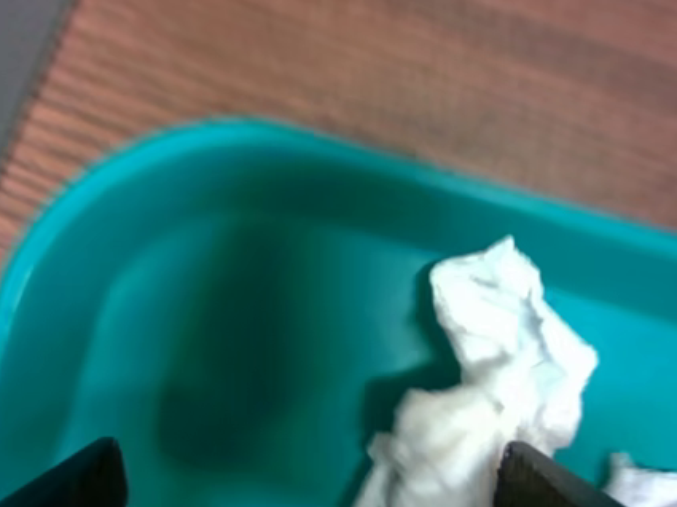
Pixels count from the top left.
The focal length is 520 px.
**right of the claw: the teal plastic serving tray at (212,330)?**
no

**Up-down offset from the TCP line to the teal plastic serving tray, per the wrist camera? (Unit: cm)**
up: 1.4 centimetres

**Along the approach axis only, how far from the fingertips to the teal plastic serving tray? (Unit: cm)**
2.6 centimetres

